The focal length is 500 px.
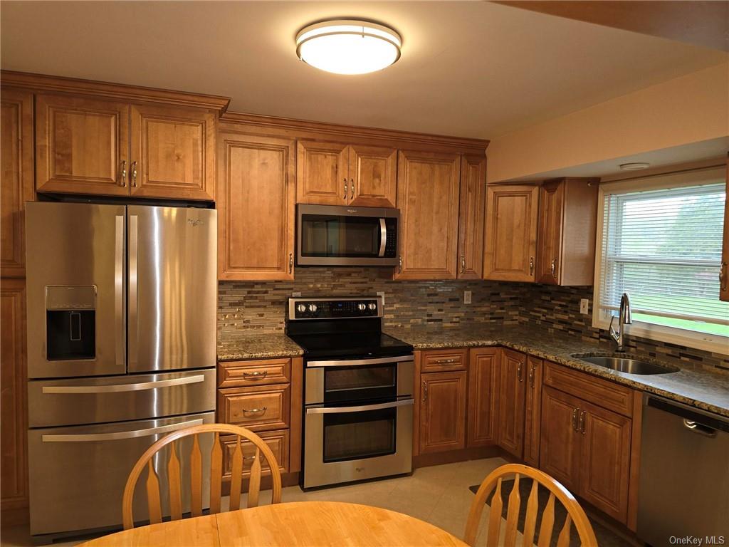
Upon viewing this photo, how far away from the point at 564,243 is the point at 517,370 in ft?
3.02

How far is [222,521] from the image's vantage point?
4.63ft

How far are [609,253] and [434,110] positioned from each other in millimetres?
1598

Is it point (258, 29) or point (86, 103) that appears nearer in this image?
point (258, 29)

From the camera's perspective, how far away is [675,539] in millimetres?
2264

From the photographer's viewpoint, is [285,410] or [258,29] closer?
[258,29]

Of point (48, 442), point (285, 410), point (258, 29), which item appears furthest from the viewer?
point (285, 410)

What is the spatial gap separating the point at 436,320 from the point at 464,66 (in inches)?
87.6

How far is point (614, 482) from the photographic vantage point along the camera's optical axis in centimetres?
255

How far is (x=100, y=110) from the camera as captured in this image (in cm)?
258

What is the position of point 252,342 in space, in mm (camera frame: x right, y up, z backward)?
(-721, -446, -3189)

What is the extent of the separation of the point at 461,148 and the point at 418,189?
472 mm

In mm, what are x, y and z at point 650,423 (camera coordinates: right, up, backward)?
(1362, -714, -2363)

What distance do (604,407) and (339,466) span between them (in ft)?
5.15

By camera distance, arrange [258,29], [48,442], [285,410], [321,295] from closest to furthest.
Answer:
[258,29], [48,442], [285,410], [321,295]

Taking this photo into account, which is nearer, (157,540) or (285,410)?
(157,540)

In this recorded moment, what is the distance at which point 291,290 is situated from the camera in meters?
3.55

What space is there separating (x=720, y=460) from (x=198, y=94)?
9.93 feet

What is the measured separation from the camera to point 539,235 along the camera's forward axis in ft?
11.6

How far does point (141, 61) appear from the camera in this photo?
7.29ft

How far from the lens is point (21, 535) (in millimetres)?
2516

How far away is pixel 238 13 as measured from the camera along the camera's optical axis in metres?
1.73

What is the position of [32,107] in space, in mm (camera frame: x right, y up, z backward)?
(-1660, 827, -2479)
